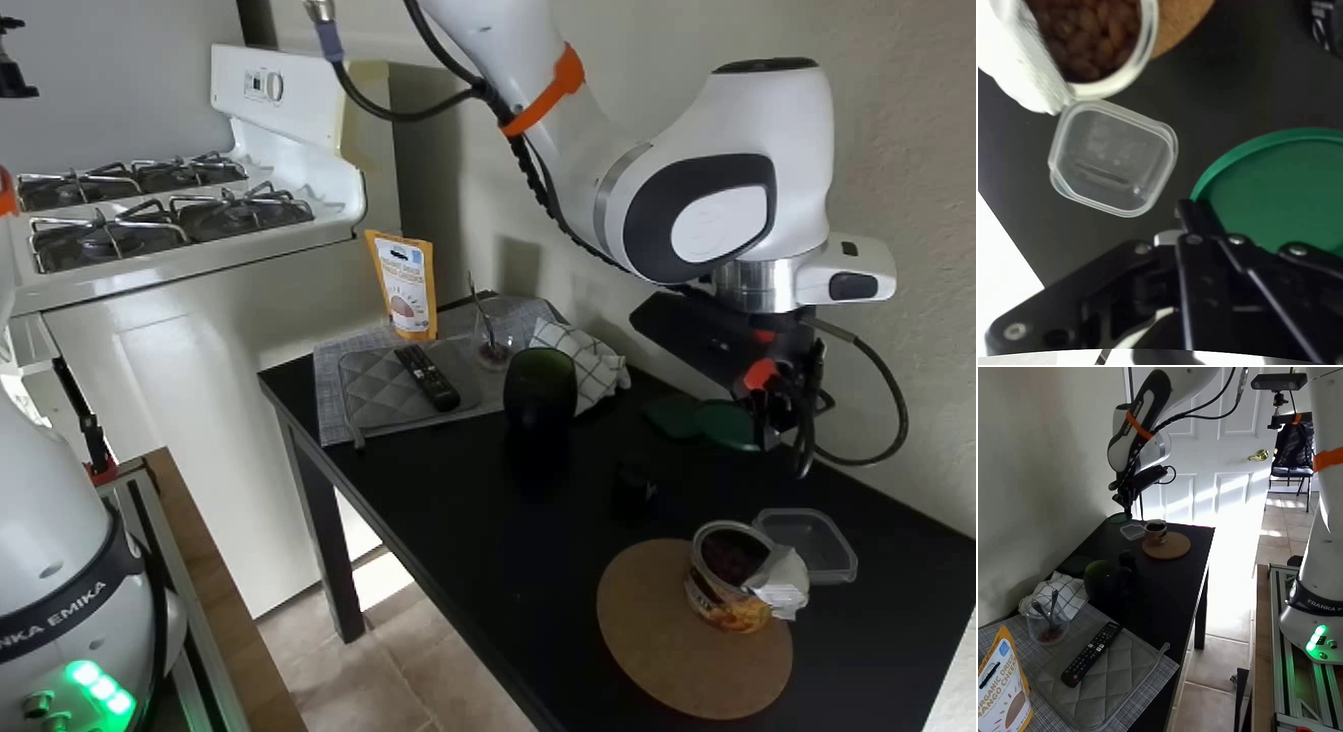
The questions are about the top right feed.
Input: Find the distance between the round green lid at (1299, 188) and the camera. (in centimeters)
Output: 18.3 centimeters.
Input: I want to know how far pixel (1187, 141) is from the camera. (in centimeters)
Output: 30.9 centimeters.
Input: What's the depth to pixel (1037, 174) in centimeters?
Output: 32.9 centimeters.
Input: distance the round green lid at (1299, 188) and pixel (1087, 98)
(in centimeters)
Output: 12.7 centimeters.
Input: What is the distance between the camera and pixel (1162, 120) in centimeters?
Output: 29.8 centimeters.
